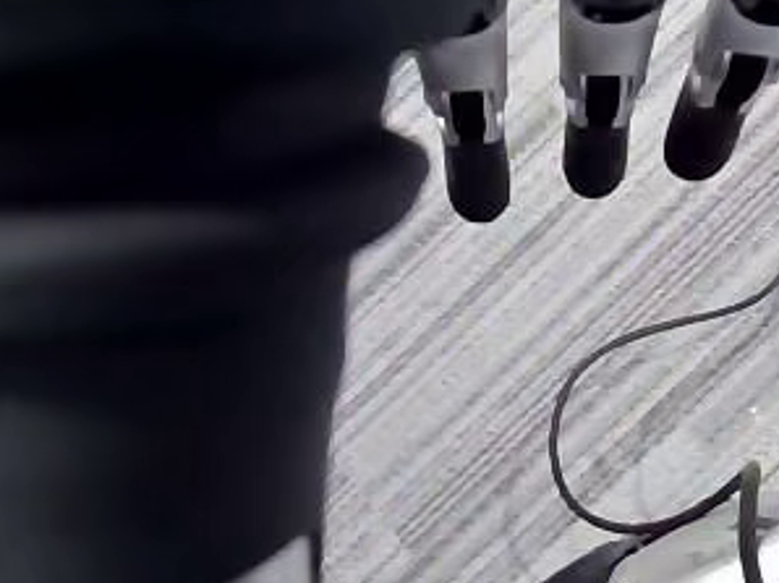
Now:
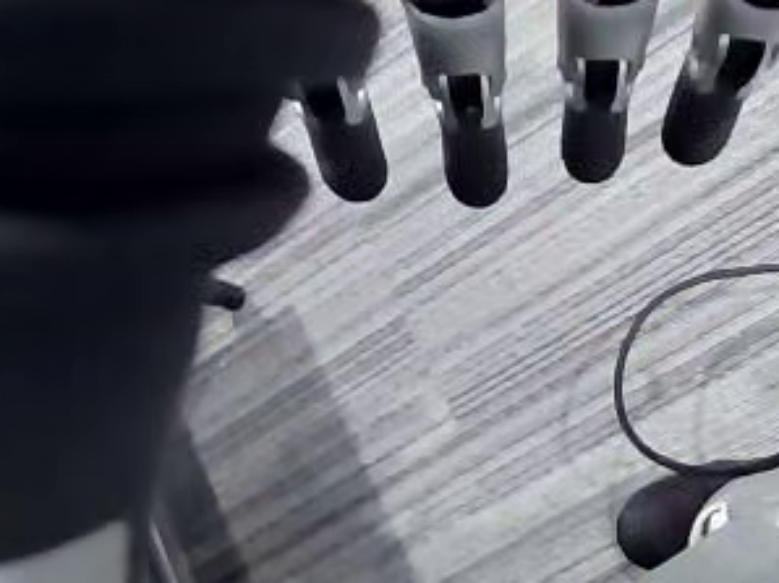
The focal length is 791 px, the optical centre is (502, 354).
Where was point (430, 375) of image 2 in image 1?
[371, 509]
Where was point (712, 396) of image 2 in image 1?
[655, 461]
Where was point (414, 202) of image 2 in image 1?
hidden
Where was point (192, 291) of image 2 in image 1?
moved
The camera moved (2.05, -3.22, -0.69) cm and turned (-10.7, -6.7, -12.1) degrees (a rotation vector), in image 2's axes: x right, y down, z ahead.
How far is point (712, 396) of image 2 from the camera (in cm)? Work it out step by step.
Match in image 1: (655, 461)
Lens distortion: small
Without the rotation = (655, 461) rotated by (10.7, 6.7, 12.1) degrees = (740, 355)
Shift in y = 355 - 396 = -41 px
Pixels from centre = 355 - 354 = 1 px
Depth = (focal length * move down - pixels from centre * move ahead) / shift = (791 * (-3.22) - 1 * (-0.69)) / (-41) = (-2547.02 - (-0.69)) / (-41) = -2546.33 / (-41) = 62.1 cm
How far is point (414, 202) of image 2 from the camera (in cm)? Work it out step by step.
Match in image 1: hidden, so can't triangulate
Depth by eye: about 71.0 cm
